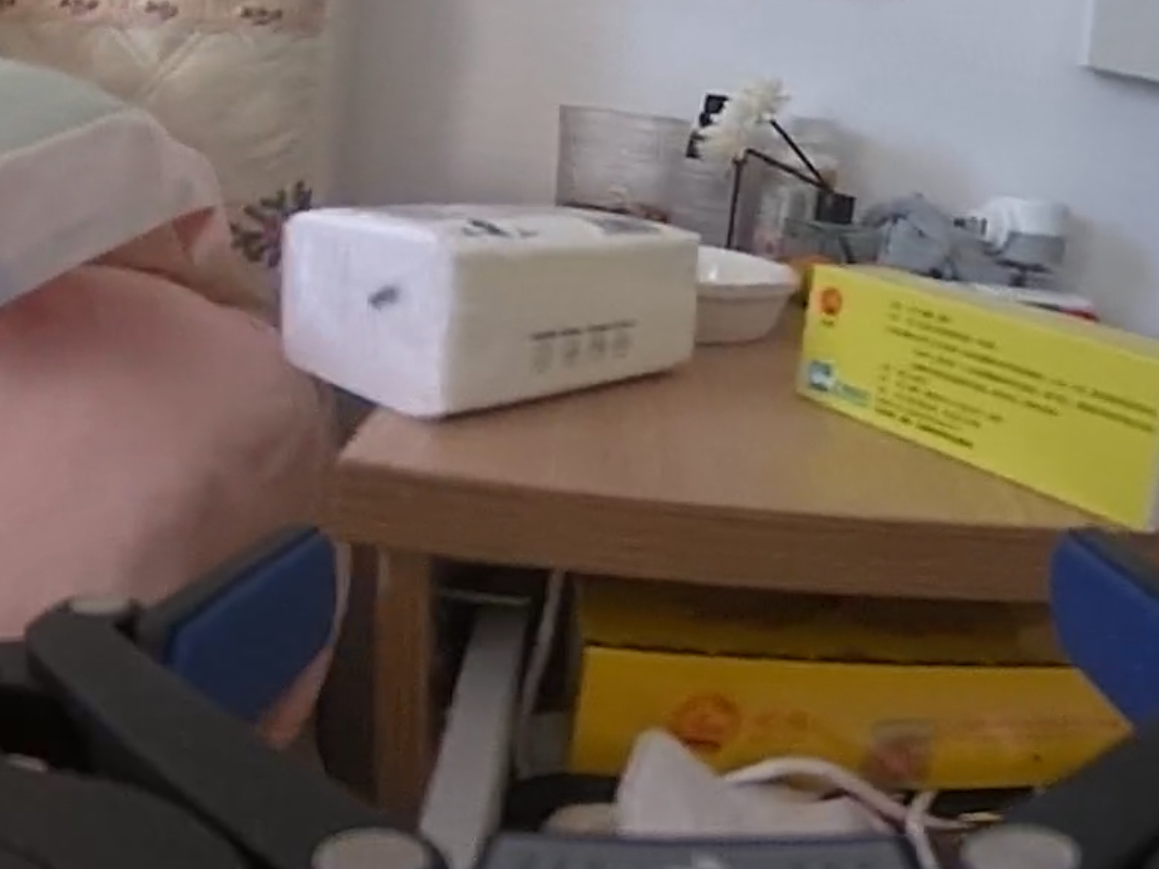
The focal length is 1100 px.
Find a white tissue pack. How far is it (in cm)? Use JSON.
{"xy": [436, 313], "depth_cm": 32.7}
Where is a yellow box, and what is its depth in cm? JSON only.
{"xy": [1089, 414], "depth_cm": 32.3}
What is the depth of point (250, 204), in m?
0.590
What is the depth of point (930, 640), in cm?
35.3
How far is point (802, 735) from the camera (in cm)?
33.2
